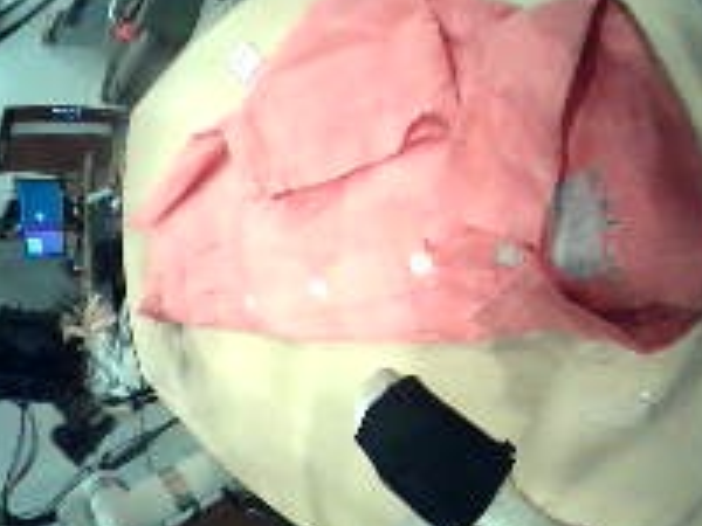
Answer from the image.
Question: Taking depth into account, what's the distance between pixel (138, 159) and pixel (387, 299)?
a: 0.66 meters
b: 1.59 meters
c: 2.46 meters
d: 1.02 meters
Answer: a

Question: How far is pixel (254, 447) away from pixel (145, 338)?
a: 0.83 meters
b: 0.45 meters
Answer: b

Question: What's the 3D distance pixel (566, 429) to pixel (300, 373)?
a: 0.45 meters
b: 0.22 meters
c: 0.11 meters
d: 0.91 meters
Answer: b

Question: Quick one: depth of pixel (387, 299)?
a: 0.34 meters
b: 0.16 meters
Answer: b

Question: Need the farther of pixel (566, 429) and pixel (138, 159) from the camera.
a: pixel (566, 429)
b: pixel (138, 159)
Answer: b

